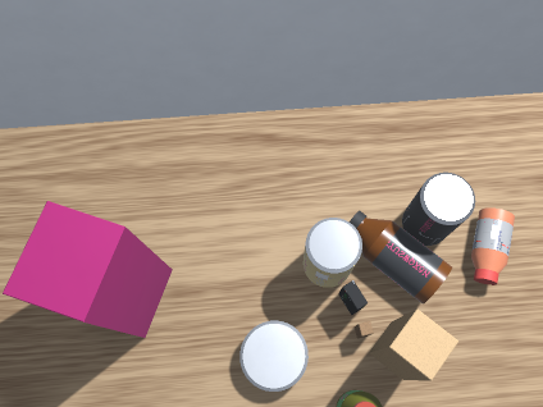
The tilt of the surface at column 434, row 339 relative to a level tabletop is 0°.
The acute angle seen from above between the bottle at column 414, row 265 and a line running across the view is 40°.
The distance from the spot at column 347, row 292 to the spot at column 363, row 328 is 1.9 inches.
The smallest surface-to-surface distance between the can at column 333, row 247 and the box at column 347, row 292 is 0.4 inches.
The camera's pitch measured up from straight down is 17°.
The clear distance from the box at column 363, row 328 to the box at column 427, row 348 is 0.5 inches.
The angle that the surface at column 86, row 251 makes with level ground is 0°.
